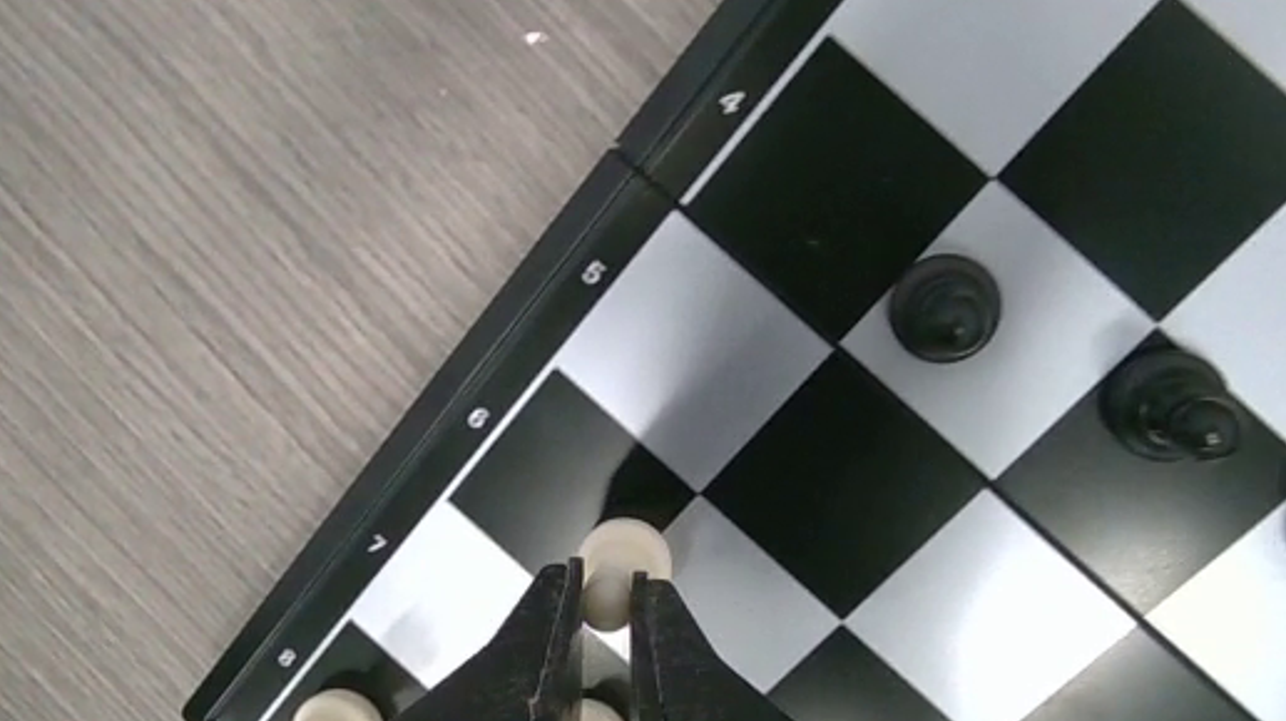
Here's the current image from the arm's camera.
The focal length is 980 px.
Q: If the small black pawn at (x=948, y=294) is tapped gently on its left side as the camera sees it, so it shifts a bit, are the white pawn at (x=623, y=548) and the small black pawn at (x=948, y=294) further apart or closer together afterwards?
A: further apart
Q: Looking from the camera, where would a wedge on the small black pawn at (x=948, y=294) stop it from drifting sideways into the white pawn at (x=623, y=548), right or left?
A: left
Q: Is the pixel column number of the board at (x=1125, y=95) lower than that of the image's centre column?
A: no
